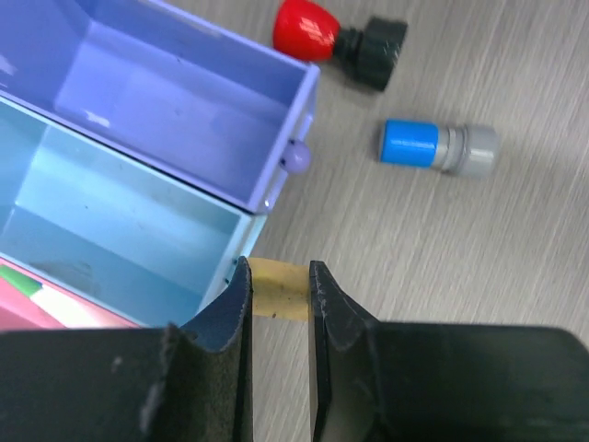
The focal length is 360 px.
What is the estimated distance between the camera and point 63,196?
0.25 metres

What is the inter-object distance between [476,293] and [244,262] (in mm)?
179

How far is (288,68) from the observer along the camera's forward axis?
0.583ft

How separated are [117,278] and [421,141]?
7.89 inches

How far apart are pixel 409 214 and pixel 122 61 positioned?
8.62 inches

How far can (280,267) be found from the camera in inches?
5.48

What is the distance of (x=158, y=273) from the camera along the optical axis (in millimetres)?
249

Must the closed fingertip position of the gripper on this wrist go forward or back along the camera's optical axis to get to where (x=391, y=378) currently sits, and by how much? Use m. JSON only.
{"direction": "back", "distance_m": 0.107}

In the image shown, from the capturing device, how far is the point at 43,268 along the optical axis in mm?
190

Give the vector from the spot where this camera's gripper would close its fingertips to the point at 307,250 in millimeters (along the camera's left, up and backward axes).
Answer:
(-12, -1, -97)

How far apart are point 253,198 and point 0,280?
0.18 m

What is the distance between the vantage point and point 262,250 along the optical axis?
24.8 cm

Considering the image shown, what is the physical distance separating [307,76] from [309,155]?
1.88 inches

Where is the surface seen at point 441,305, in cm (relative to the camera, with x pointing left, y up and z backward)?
(-9.9, -5.6, -24.4)

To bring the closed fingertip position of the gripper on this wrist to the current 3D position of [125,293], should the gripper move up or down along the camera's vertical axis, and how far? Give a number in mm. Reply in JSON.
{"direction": "down", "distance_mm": 22}

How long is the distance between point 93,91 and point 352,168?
184mm

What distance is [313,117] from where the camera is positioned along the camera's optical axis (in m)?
0.24

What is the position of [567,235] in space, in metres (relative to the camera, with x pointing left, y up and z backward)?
(-0.181, -0.008, -0.238)

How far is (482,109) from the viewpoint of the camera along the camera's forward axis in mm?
236

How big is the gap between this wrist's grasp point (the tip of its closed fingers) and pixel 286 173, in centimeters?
10.4

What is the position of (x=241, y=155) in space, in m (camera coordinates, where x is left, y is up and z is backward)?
(0.036, 0.045, -0.242)

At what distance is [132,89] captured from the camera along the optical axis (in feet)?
0.80
